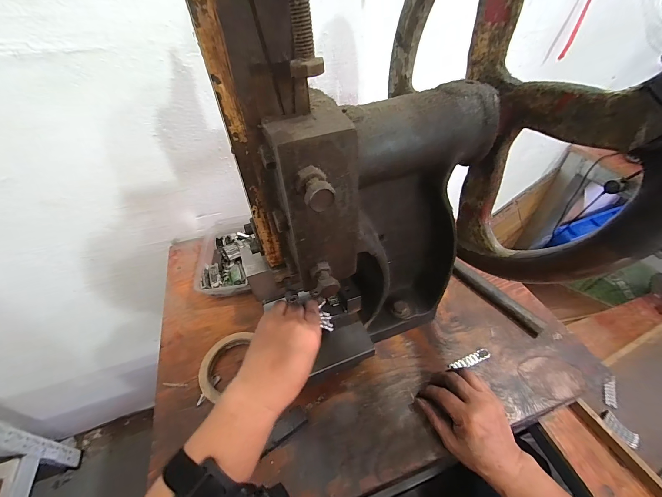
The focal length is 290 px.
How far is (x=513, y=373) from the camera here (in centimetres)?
39.3

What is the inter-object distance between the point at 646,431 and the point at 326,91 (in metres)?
0.843

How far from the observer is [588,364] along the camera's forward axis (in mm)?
399

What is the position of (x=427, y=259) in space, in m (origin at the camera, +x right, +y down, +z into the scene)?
(0.137, 0.016, 0.408)

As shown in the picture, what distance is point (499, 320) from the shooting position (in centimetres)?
45.2

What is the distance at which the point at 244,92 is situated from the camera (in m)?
0.176

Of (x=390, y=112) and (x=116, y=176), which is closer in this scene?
(x=390, y=112)

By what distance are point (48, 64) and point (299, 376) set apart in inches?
20.06

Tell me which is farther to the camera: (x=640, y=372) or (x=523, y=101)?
(x=640, y=372)

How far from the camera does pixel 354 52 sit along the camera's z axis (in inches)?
19.29

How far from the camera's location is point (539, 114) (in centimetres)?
24.8

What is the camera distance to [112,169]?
475mm

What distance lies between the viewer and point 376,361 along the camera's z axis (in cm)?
41.8

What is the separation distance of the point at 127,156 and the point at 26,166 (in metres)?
0.149

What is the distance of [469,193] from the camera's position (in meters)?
0.351

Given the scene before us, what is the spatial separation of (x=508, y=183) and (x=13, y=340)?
1507mm

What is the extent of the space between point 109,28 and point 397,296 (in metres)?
0.544

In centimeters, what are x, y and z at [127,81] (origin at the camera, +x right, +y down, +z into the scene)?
(-29.3, -24.0, 41.2)

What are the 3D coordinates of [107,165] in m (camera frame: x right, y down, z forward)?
(-0.367, -0.136, 0.471)

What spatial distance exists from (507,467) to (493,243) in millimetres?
241

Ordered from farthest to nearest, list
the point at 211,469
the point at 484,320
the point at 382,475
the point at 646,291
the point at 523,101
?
1. the point at 646,291
2. the point at 484,320
3. the point at 382,475
4. the point at 523,101
5. the point at 211,469

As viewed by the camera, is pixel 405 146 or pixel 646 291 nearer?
pixel 405 146

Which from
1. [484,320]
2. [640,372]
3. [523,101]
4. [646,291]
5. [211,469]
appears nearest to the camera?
[211,469]
